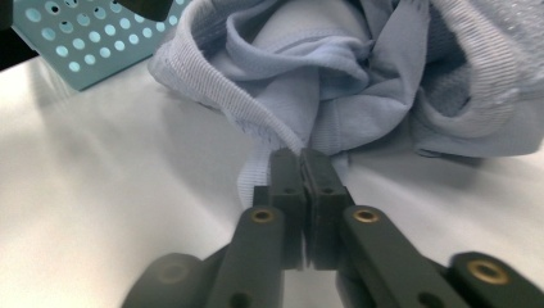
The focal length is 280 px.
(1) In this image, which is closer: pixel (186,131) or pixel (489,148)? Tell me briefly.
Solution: Pixel (489,148), it seems.
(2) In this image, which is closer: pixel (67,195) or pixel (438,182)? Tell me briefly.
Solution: Pixel (438,182), it seems.
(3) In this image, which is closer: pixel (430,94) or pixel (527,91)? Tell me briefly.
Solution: Pixel (527,91), it seems.
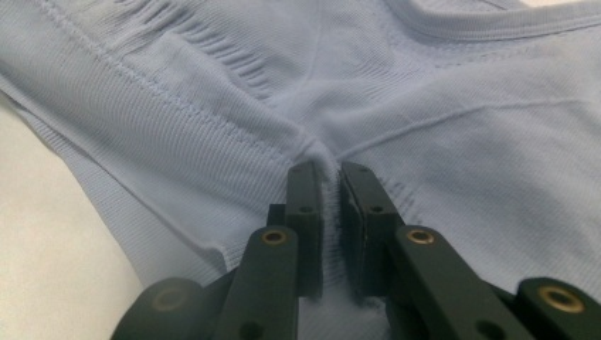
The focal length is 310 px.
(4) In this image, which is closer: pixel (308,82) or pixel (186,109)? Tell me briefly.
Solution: Pixel (186,109), it seems.
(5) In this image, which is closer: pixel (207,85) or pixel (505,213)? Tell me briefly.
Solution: Pixel (505,213), it seems.
